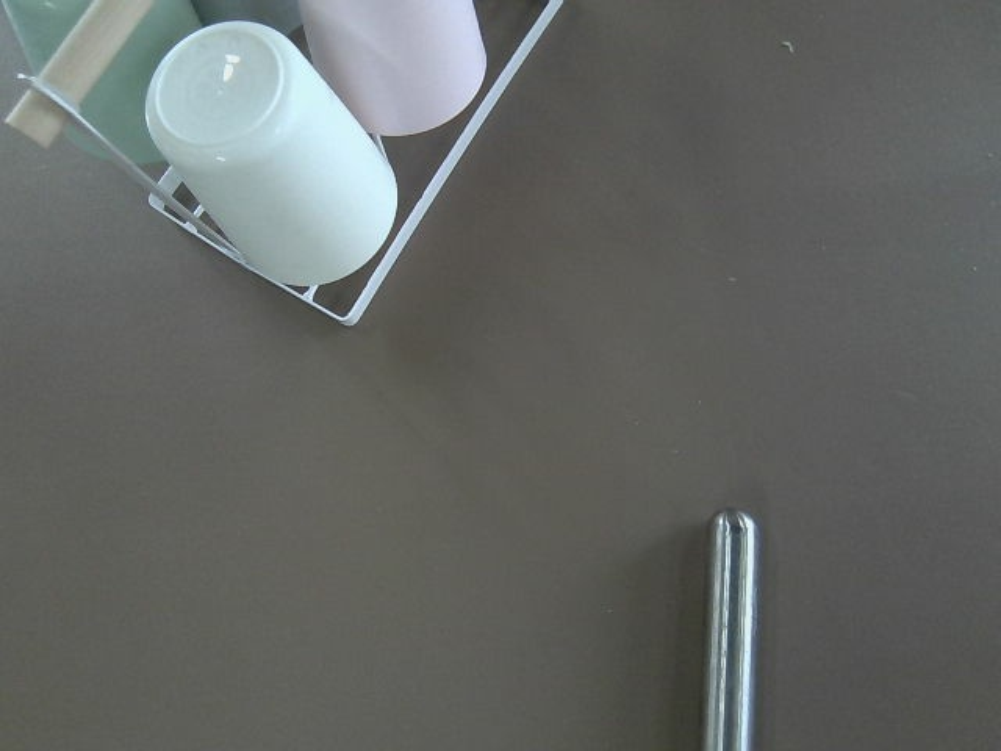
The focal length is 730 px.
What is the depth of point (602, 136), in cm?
40.0
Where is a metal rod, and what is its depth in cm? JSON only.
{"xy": [735, 540], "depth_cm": 34.6}
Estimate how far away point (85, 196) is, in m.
0.410
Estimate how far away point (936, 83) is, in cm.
39.5
